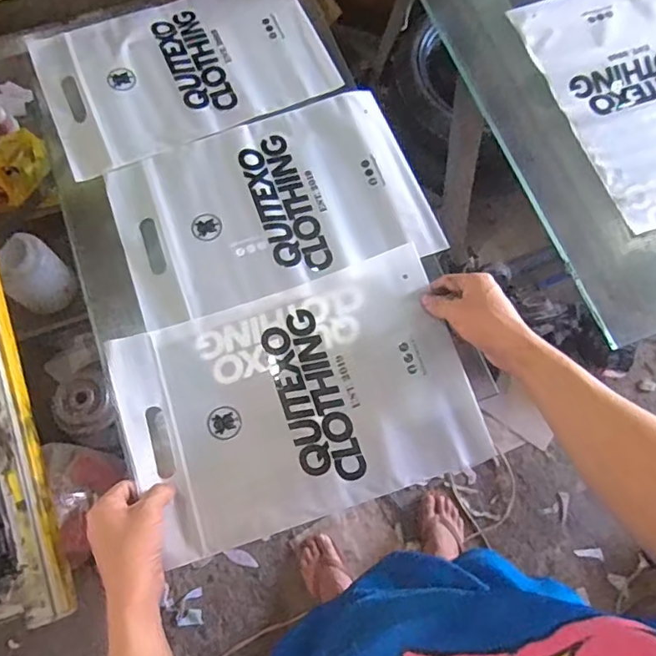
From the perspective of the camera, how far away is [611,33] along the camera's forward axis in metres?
0.75

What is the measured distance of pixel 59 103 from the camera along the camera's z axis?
2.319 ft

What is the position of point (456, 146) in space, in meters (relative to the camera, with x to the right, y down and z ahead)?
(0.290, -0.409, 1.241)

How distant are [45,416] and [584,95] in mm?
1326

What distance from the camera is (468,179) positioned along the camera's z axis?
1286mm

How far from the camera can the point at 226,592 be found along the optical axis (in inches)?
52.29

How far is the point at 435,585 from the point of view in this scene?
0.53m

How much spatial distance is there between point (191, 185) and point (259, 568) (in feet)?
3.37

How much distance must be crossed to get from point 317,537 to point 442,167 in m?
0.95

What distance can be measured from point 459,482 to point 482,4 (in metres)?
1.08

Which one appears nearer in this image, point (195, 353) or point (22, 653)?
point (195, 353)

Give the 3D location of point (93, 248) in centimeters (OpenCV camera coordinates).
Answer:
(-27.8, -9.4, 64.3)

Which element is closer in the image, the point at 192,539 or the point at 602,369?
the point at 192,539

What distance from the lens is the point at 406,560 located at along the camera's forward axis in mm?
643

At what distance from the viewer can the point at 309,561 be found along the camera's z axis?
1329 mm

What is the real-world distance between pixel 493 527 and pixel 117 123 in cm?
124.3

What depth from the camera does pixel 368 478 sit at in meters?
0.58

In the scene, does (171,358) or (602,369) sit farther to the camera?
(602,369)

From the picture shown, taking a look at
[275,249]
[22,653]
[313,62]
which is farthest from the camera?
[22,653]

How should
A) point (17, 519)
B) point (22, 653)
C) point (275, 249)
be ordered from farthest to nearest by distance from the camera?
point (22, 653)
point (275, 249)
point (17, 519)

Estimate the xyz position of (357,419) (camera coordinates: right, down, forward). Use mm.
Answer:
(32, 100, 596)

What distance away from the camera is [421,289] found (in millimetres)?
614

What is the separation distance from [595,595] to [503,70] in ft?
3.93
